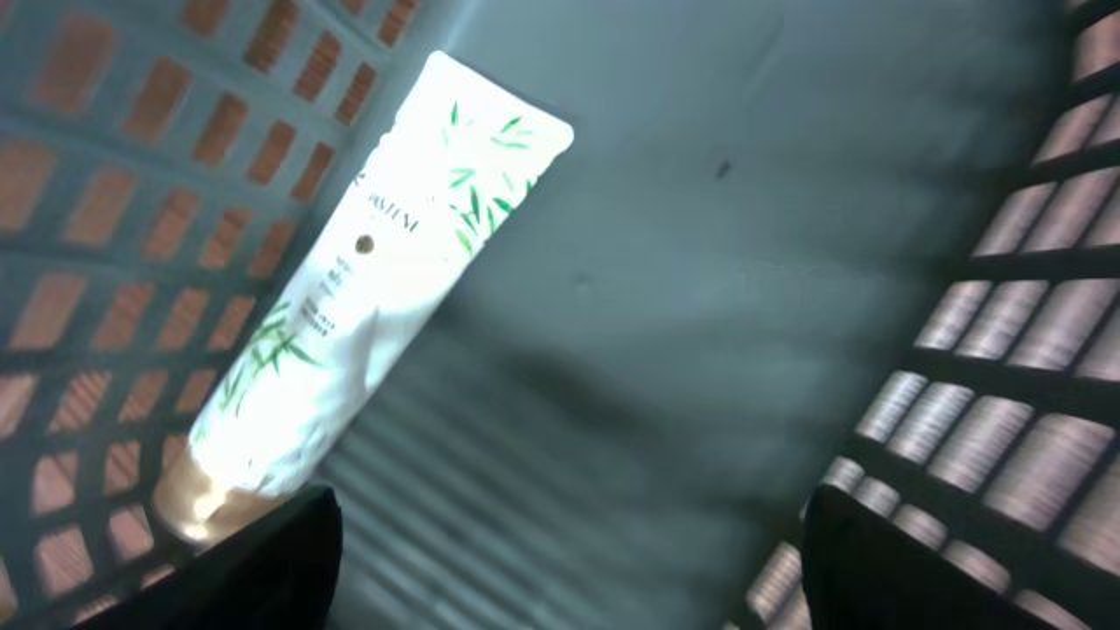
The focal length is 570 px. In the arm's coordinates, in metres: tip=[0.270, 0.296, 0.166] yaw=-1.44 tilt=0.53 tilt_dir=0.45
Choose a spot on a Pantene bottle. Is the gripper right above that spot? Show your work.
Pantene bottle: at (464, 154)
Going straight down, the gripper lands at: (620, 413)
Offset right in the image ≈ -0.059 m
Offset up in the image ≈ 0.101 m
Image right, in the arm's axes = (cos(yaw), sin(yaw)) = (cos(-1.44), sin(-1.44)) = (0.130, -0.991)
Image up, in the arm's axes = (-sin(yaw), cos(yaw)) = (0.991, 0.130)
Move = offset right × image right + offset up × image up = -0.059 × (0.130, -0.991) + 0.101 × (0.991, 0.130) = (0.092, 0.072) m
New position = tip + move = (0.270, 0.296) + (0.092, 0.072) = (0.362, 0.368) m
Length of the move = √(0.092² + 0.072²) = 0.117 m
Lined up (within 0.02 m)? 0.117 ≥ 0.02, so no
